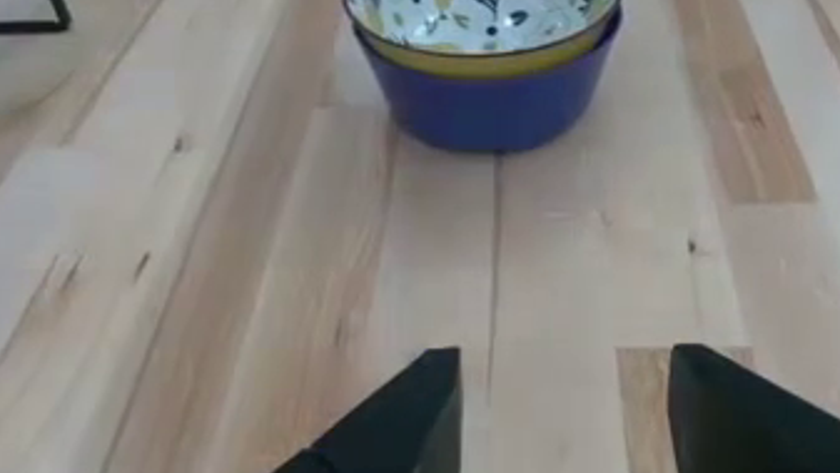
How far forward until the jaws are level with the top bowl at (479, 1)? 32.2cm
Range to the blue bowl at (507, 113)? 33.4cm
In the wrist-mounted camera's picture, how far above or below the tool's aim does the top bowl at (479, 1) appear? up: 3.4cm
do i go right to grab the top bowl at (479, 1)? (yes/no) no
